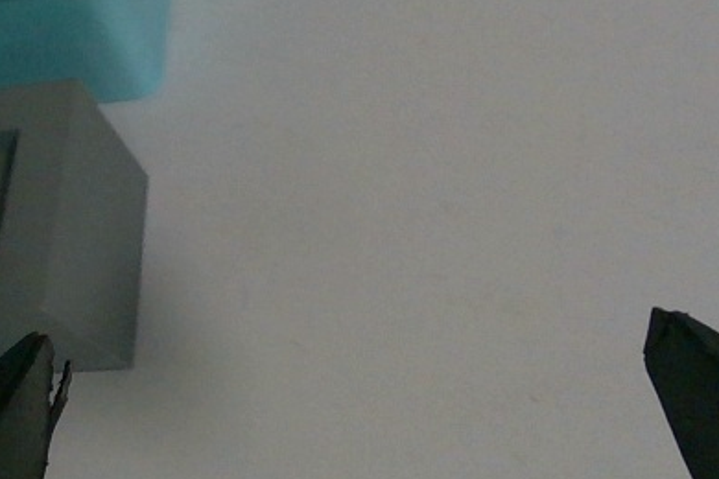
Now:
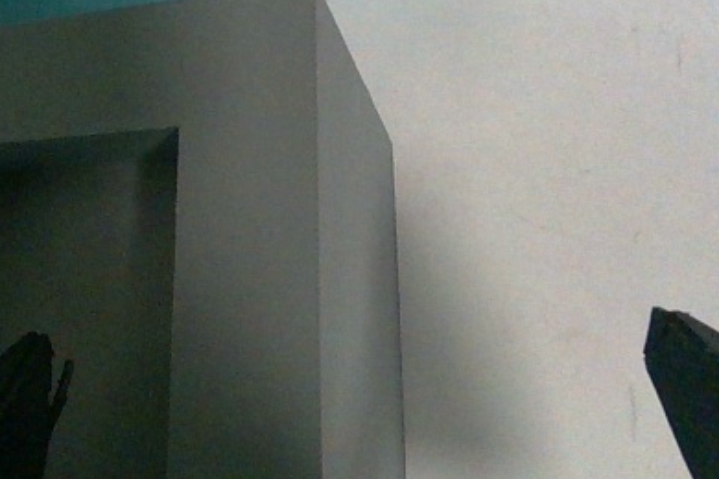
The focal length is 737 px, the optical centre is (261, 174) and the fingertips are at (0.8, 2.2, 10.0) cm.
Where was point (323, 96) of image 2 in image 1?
[74, 128]
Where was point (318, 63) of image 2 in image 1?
[71, 110]
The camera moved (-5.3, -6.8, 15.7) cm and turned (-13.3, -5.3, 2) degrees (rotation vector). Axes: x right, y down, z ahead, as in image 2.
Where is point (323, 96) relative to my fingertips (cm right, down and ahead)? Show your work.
Match in image 1: (74, 128)
Lens distortion: small
Corrected for the turn = (74, 128) rotated by (13.3, 5.3, -2) degrees = (135, -41)
Disparity in x = 135 − 323 = -188 px
Pixels from centre = 135 − 261 = -126 px
Depth = (focal length × move right − pixels from centre × move ahead) / disparity = (737 × (-5.3) − (-126) × 15.7) / (-188) = (-3906.1 − (-1978.2)) / (-188) = -1927.9 / (-188) = 10.3 cm
Right of the camera = (x − centre x) × depth / focal length = (323 − 261) × 10.3 / 737 = 0.9 cm
Down from the camera = (y − centre y) × depth / focal length = (96 − 174) × 10.3 / 737 = -1.1 cm
Offset = (right, down, depth) − fingertips = (0.9, -1.1, 10.3) − (0.8, 2.2, 10.0) = (0.1, -3.3, 0.3) cm
Between the fingers? no
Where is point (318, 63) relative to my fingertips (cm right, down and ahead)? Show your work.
Match in image 1: (71, 110)
Lens distortion: small
Corrected for the turn = (71, 110) rotated by (13.3, 5.3, -2) degrees = (130, -60)
Disparity in x = 130 − 318 = -188 px
Pixels from centre = 130 − 261 = -131 px
Depth = (focal length × move right − pixels from centre × move ahead) / disparity = (737 × (-5.3) − (-131) × 15.7) / (-188) = (-3906.1 − (-2056.7)) / (-188) = -1849.4 / (-188) = 9.8 cm
Right of the camera = (x − centre x) × depth / focal length = (318 − 261) × 9.8 / 737 = 0.8 cm
Down from the camera = (y − centre y) × depth / focal length = (63 − 174) × 9.8 / 737 = -1.5 cm
Offset = (right, down, depth) − fingertips = (0.8, -1.5, 9.8) − (0.8, 2.2, 10.0) = (0.0, -3.7, -0.2) cm
Between the fingers? no
